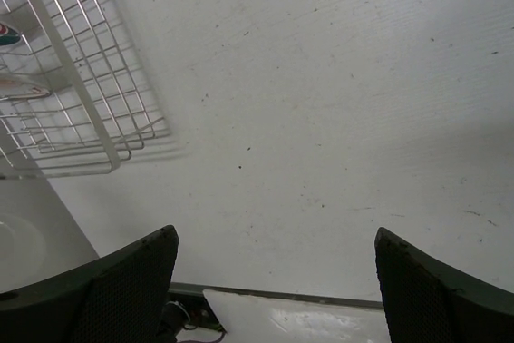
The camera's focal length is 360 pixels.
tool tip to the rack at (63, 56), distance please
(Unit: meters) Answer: It measures 0.394 meters.
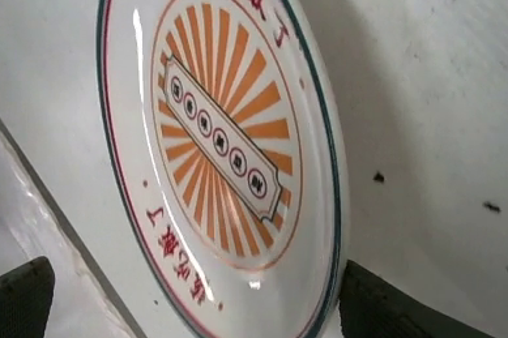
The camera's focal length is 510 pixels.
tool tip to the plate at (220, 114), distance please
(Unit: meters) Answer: It measures 0.080 meters.
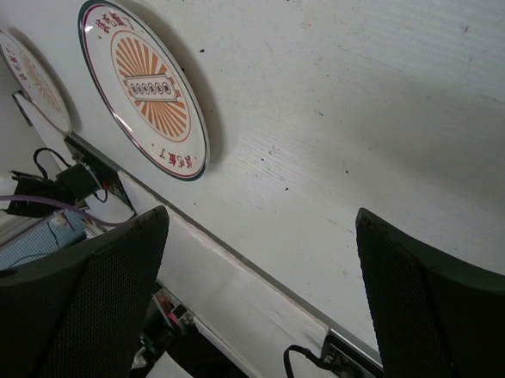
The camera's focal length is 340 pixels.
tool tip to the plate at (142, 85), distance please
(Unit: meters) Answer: It measures 0.239 meters.
